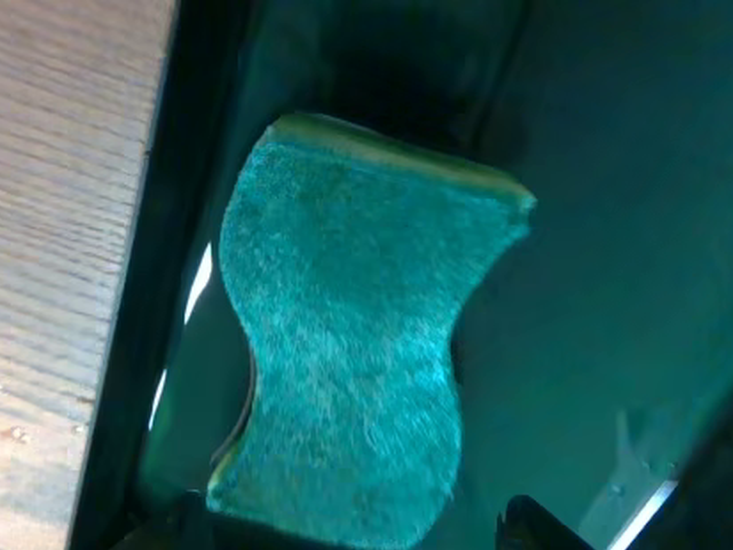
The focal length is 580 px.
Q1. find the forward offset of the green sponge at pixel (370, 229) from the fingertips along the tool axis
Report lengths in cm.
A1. 6.0 cm

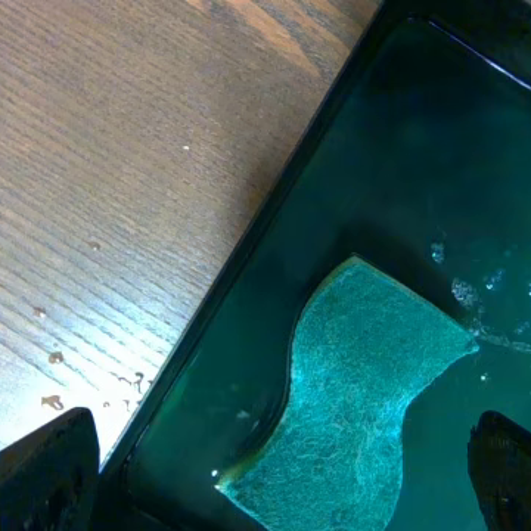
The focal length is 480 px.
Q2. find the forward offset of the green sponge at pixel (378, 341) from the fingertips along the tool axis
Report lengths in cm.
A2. 9.4 cm

